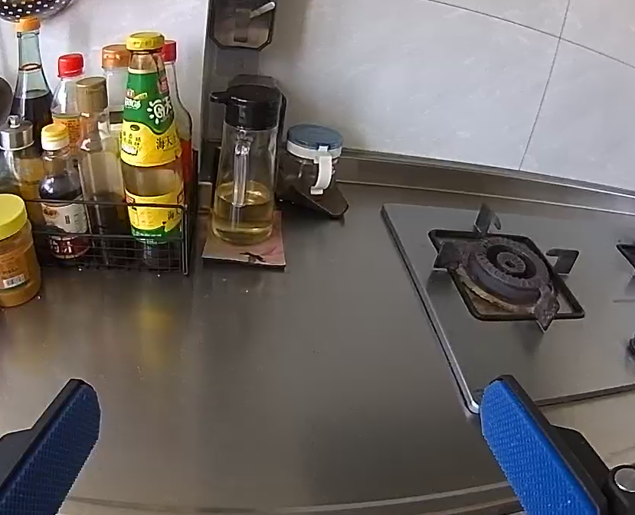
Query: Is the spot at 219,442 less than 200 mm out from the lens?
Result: No.
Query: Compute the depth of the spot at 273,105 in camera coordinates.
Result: Roughly 511 mm.
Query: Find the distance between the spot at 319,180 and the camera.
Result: Roughly 666 mm.
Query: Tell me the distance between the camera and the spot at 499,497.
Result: Roughly 362 mm.
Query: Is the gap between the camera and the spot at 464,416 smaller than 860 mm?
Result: Yes.
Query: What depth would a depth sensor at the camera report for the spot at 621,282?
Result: Roughly 677 mm.
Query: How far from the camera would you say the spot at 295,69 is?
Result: Roughly 698 mm.
